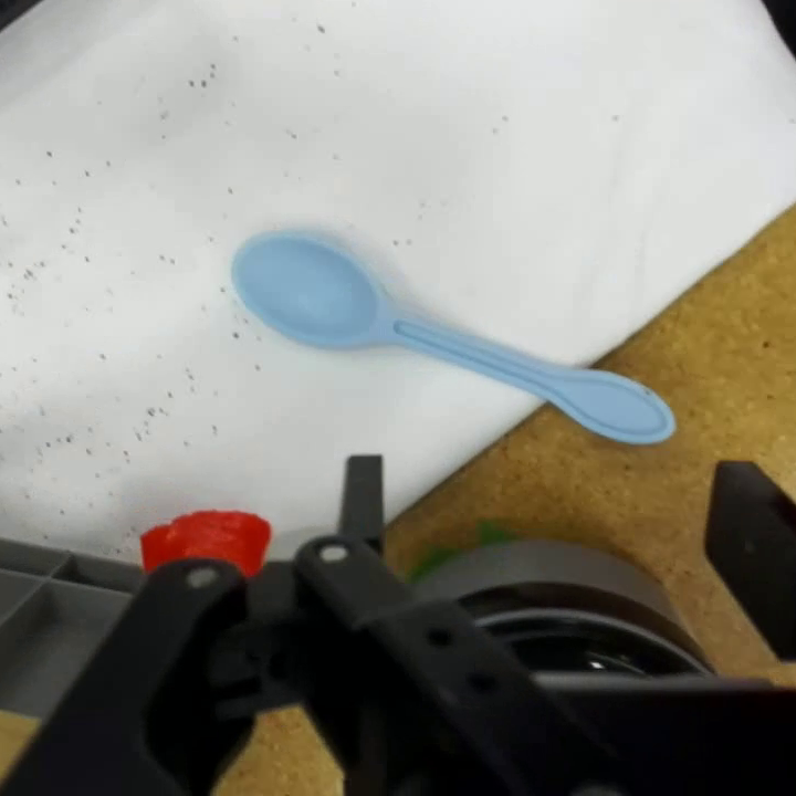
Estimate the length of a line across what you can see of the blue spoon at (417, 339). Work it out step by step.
Real size ≈ 14.2 cm
Opposite edges: (235, 254), (643, 445)
Size in pixels = sqrt((643 - 235)^2 + (445 - 254)^2) = 450 px
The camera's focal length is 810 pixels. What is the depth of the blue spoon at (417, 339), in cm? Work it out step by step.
Distance = focal length * real size / size in pixels = 810 * 14.2 / 450 = 25.6 cm
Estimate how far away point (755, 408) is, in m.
0.267
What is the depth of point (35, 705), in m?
0.252
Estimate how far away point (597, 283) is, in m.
0.253
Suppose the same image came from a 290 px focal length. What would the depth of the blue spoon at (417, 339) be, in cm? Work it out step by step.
Distance = focal length * real size / size in pixels = 290 * 14.2 / 450 = 9.2 cm
